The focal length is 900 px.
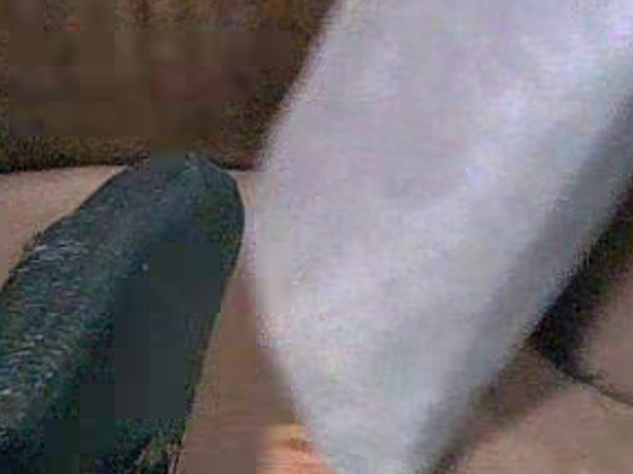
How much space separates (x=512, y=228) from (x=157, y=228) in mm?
360

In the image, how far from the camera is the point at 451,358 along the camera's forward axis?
46.6cm

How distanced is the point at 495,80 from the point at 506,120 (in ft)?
0.07

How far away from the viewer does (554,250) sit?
434 mm

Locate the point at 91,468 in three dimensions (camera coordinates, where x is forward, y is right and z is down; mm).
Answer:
(71, -16, 17)

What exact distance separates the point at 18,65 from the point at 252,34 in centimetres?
17.4

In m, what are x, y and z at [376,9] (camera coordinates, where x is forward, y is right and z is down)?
(0.508, 0.034, -0.131)

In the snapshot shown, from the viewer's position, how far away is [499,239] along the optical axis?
1.415 feet

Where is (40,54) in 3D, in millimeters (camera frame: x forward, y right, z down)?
(684, -202, -137)

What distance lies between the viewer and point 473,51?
43.7 centimetres

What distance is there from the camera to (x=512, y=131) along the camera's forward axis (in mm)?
415

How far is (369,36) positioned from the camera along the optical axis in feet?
1.67

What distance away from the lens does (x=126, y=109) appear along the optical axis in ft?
2.34

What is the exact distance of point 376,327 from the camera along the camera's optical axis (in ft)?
1.59

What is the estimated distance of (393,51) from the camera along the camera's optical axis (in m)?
0.49

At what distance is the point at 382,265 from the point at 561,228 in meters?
0.10
